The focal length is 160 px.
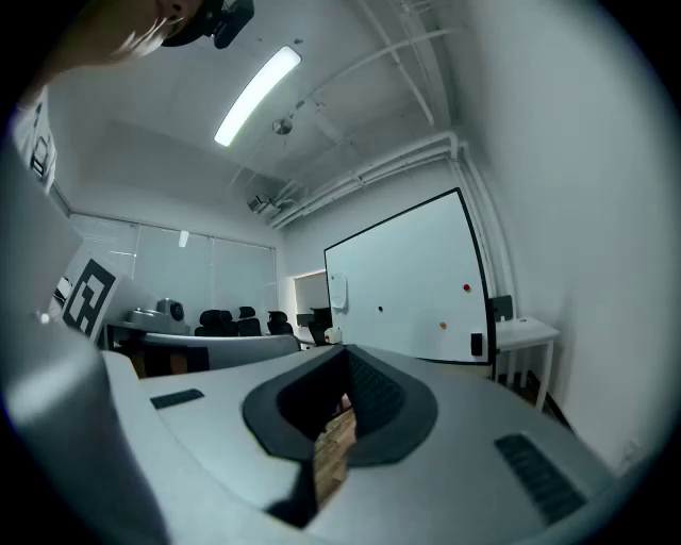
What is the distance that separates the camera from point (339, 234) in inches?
98.93

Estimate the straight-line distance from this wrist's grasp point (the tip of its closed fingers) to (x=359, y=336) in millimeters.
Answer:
1172

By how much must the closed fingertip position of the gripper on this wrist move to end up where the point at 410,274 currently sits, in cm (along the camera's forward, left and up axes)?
(78.5, -39.2, 3.1)

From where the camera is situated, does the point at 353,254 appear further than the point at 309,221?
No

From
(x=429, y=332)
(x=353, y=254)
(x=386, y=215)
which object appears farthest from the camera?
(x=386, y=215)

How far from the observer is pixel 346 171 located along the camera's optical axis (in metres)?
1.978

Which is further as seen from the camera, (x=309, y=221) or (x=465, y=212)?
(x=309, y=221)

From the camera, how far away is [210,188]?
6.878 feet

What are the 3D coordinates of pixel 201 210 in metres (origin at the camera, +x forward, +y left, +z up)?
(1.990, 2.265, 0.961)

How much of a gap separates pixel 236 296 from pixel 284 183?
2.244 m

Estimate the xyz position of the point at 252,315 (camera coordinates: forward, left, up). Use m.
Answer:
(2.350, 1.466, -0.732)

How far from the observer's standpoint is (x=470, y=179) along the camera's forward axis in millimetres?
1479

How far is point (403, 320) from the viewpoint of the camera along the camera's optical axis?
91.1 cm

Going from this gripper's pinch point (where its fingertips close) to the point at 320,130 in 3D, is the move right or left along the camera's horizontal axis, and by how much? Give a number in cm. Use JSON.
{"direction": "left", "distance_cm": 32.6}

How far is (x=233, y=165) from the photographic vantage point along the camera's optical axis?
7.227 feet

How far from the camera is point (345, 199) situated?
2.483m

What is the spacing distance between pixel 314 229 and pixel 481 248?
8.379ft

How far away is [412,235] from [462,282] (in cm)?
37.4

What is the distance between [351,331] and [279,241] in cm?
254.5

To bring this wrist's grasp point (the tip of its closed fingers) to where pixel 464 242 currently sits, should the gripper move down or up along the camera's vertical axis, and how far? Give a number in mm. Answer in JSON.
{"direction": "up", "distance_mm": 190}

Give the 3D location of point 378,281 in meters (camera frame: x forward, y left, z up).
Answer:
(1.059, -0.232, -0.075)

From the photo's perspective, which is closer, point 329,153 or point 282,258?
point 329,153

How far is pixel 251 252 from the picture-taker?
103.04 inches

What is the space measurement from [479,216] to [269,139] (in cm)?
301.6

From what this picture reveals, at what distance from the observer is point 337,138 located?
1.975 meters

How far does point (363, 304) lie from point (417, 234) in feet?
1.998

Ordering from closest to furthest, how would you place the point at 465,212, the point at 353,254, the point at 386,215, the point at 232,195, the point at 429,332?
the point at 465,212 → the point at 429,332 → the point at 353,254 → the point at 386,215 → the point at 232,195
